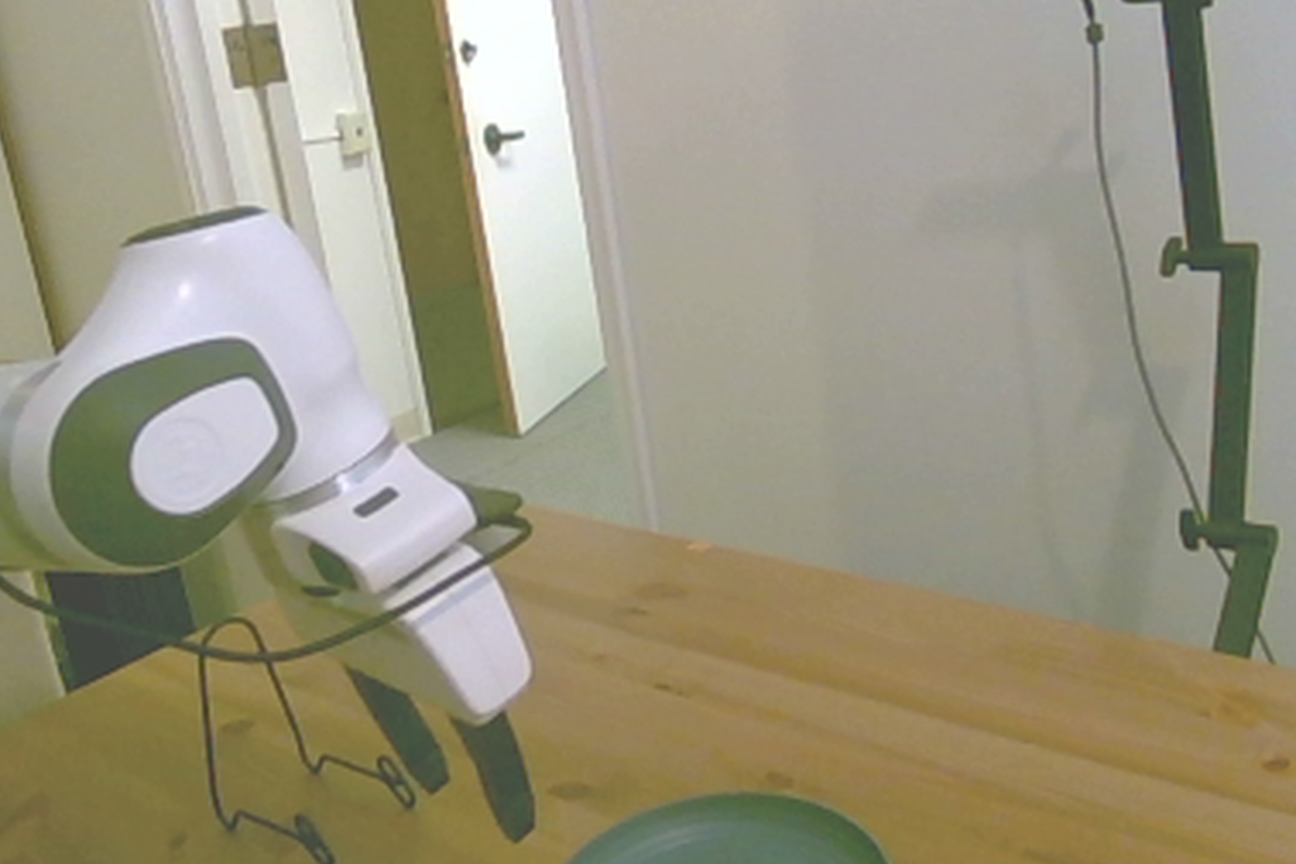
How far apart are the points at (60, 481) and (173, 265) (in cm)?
10.8
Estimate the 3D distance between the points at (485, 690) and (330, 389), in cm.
15.7
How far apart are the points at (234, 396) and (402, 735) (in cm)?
27.0
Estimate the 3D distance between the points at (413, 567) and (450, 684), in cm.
5.7
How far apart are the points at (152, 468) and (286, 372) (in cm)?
8.6
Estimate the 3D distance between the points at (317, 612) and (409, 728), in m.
0.09
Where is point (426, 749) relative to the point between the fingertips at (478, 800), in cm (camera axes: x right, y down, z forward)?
-3.3, -2.1, 2.3
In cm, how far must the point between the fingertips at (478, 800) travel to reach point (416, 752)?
4.7
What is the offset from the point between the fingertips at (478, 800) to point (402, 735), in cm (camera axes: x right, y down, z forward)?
-4.4, -3.2, 1.3
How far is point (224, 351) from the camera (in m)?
0.58
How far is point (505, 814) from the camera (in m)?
0.69
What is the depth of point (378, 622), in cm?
66.5
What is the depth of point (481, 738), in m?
0.67
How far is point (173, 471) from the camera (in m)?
0.55
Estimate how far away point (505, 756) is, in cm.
68.4
